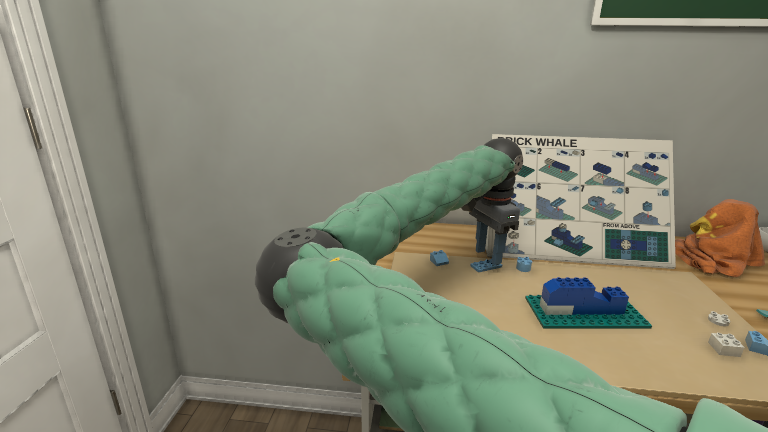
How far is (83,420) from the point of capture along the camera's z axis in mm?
1111

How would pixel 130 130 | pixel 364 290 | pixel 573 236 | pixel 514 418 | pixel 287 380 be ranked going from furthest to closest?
pixel 287 380
pixel 130 130
pixel 573 236
pixel 364 290
pixel 514 418

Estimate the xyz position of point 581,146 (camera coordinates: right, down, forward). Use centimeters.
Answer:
(47.8, -16.8, 100.7)

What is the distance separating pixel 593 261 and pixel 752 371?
365mm

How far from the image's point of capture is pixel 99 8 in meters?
1.075

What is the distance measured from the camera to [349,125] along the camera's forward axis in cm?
111.6

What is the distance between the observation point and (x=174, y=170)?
1.225 metres

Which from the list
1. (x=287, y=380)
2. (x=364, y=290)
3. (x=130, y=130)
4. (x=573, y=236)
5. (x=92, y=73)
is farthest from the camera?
(x=287, y=380)

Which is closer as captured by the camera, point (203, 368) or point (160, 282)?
point (160, 282)

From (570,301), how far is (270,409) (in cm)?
120.0

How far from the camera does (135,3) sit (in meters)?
1.062

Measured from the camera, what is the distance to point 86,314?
111.0 centimetres

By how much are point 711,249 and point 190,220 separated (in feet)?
4.565

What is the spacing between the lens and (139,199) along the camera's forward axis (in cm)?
126.3

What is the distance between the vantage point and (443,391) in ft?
0.912

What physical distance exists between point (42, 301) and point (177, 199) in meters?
0.419

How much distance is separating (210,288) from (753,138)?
5.167 feet

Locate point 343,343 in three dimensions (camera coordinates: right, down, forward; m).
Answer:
(-0.035, 0.111, 0.362)

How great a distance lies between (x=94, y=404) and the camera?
1146 millimetres

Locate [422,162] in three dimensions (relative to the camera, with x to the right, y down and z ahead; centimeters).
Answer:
(10.5, -14.6, 113.1)

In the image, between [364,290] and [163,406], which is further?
[163,406]

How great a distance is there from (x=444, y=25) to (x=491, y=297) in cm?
64.8

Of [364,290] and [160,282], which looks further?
[160,282]
